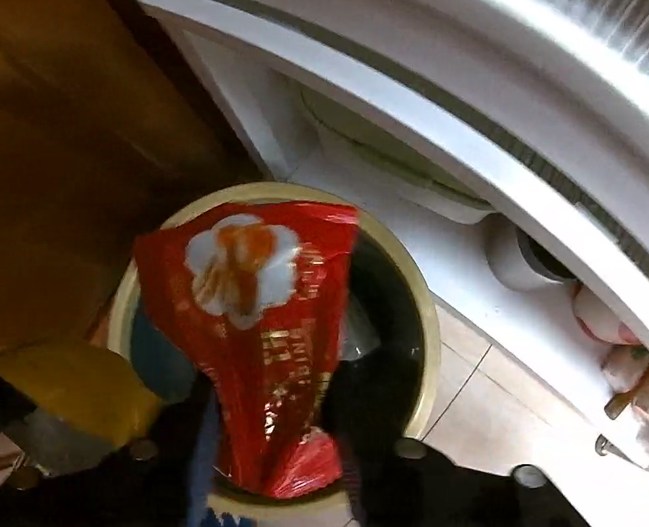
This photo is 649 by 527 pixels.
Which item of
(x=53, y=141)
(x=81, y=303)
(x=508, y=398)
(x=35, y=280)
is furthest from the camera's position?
(x=508, y=398)

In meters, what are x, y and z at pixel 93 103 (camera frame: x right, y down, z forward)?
(-0.153, -0.111, 0.230)

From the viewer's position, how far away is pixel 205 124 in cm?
36.2

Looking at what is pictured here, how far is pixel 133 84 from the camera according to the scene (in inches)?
9.91

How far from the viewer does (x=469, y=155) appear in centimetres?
9.1

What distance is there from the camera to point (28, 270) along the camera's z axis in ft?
0.87

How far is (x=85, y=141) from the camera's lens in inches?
9.72

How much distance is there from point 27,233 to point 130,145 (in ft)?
0.36

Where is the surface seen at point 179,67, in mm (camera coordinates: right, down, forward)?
(-108, -154, 278)

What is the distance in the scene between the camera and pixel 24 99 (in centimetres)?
17.9

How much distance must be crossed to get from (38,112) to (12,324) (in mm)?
199

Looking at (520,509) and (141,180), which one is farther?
(141,180)

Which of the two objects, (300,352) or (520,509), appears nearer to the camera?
(520,509)

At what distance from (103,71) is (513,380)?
540 millimetres

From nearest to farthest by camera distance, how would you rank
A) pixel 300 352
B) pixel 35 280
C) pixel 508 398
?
pixel 300 352 → pixel 35 280 → pixel 508 398

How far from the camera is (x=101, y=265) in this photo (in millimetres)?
353

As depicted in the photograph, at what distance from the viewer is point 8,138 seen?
0.18m

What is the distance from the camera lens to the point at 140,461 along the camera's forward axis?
6.7cm

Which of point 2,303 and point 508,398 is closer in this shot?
point 2,303

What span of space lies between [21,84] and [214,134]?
22.8cm

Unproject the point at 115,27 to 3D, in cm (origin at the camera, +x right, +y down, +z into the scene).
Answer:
(-12.7, -15.2, 20.3)

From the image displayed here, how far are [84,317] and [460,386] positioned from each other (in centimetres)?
45.2
